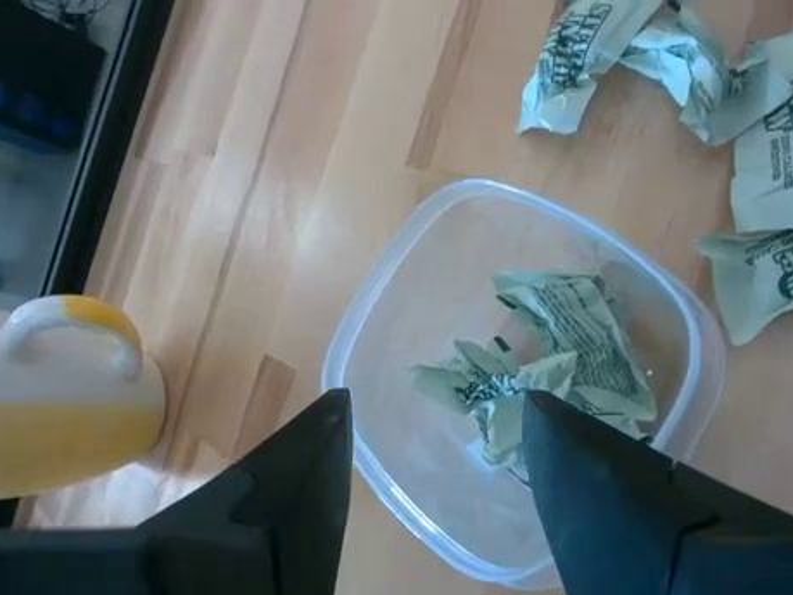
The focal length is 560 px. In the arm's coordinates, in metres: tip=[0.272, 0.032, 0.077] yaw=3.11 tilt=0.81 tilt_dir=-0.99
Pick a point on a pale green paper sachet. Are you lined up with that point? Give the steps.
Pale green paper sachet: at (726, 95)
Going straight down, the gripper lands at: (557, 438)
Offset right in the image ≈ 0.061 m
Offset up in the image ≈ 0.087 m
Image right, in the arm's axes = (cos(yaw), sin(yaw)) = (cos(3.11), sin(3.11)) = (-1.000, 0.032)
Image up, in the arm's axes = (-sin(yaw), cos(yaw)) = (-0.032, -1.000)
Move = offset right × image right + offset up × image up = 0.061 × (-1.000, 0.032) + 0.087 × (-0.032, -1.000) = (-0.064, -0.085) m
Goal = tip + move = (0.272, 0.032) + (-0.064, -0.085) = (0.208, -0.053) m
Distance to move = √((-0.064)² + (-0.085)²) = 0.106 m
Lined up (within 0.02 m)? 0.106 ≥ 0.02, so no
